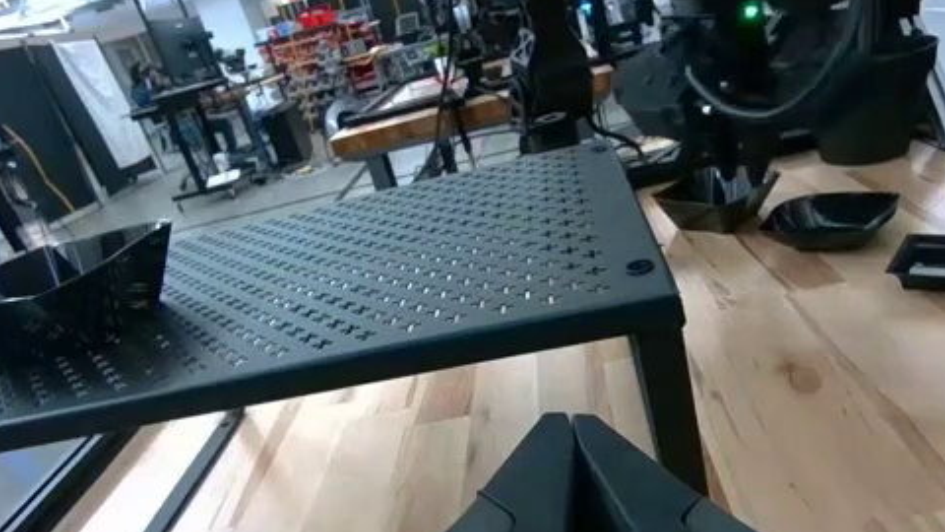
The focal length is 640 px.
Should the hand be moved left or right to match up with the tray at (67, 294)?
Left.
How far in front of the end effector tip, along its axis, is the tray at (67, 294)?
Approx. 149 millimetres.
